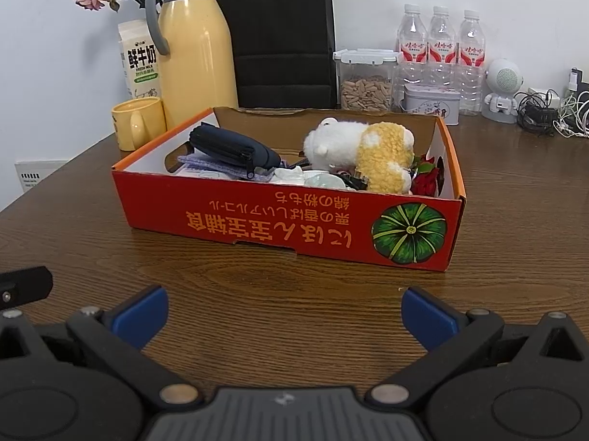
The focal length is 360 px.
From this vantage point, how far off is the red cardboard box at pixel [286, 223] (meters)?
around 0.302 meters
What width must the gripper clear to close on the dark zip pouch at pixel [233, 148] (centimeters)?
around 3.3 centimeters
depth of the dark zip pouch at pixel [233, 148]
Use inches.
around 13.4 inches
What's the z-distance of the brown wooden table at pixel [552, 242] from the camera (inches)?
around 11.7 inches
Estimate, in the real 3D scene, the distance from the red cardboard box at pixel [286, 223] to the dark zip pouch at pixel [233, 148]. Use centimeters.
around 9.5 centimeters
